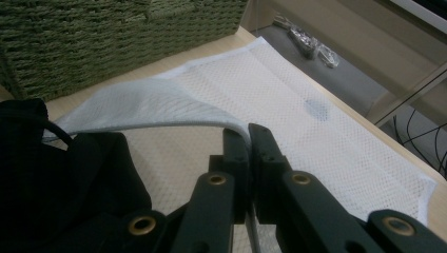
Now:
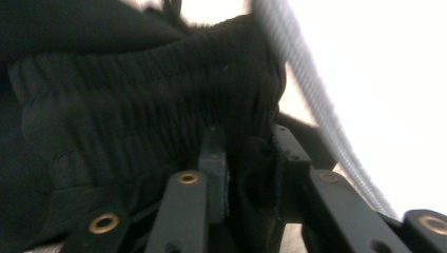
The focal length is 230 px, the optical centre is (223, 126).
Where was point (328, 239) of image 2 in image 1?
on the gripper
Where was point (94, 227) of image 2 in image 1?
on the gripper
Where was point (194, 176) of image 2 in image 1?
on the gripper
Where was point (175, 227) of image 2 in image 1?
on the gripper
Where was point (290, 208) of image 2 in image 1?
on the gripper
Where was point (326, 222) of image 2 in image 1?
on the gripper
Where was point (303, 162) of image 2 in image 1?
on the gripper
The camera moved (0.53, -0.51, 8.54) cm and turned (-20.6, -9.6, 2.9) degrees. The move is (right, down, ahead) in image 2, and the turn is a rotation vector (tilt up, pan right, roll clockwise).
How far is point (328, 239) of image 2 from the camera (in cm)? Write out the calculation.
In image 1: it moves with the camera, so can't triangulate
Estimated depth ≈ 5.5 cm
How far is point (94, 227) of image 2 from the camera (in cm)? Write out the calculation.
In image 1: it moves with the camera, so can't triangulate
Estimated depth ≈ 5.3 cm
